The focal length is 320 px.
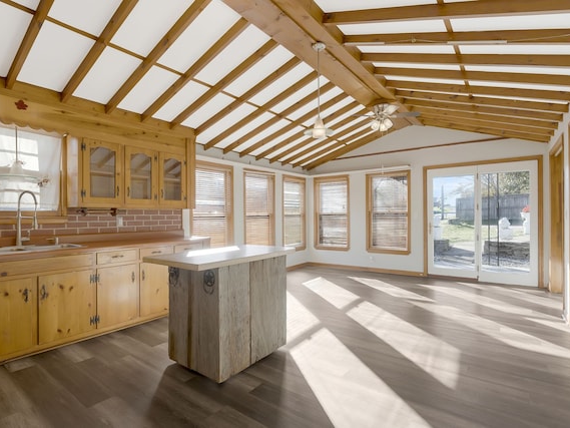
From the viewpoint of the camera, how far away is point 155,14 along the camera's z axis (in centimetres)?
275

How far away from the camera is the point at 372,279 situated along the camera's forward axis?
6355mm

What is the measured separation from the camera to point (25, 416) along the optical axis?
2074mm

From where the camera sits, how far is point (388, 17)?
2670 mm

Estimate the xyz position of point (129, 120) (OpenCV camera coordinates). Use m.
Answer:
(-1.91, -1.14, 3.95)

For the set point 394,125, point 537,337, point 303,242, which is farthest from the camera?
point 303,242

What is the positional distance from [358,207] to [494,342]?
172 inches

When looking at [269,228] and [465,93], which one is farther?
[269,228]

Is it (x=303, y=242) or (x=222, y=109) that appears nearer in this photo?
(x=222, y=109)

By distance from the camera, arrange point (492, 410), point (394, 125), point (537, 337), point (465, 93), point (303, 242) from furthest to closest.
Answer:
1. point (303, 242)
2. point (394, 125)
3. point (465, 93)
4. point (537, 337)
5. point (492, 410)

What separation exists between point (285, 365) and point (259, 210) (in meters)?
4.22

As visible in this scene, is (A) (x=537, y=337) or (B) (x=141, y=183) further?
(B) (x=141, y=183)

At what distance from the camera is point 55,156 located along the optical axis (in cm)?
357

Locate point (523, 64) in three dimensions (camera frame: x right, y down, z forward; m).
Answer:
(2.15, -1.35, 2.97)

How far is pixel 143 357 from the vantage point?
2.93 metres

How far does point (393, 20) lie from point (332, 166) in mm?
5249

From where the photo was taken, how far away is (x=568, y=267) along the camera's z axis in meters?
3.80

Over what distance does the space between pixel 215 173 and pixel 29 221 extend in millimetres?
2898

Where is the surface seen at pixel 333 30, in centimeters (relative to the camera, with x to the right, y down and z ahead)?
(45, -173, 307)

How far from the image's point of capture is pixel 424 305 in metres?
4.55

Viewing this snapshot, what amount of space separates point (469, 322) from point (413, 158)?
148 inches

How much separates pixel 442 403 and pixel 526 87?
3.51 metres

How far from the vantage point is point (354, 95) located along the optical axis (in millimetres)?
4718
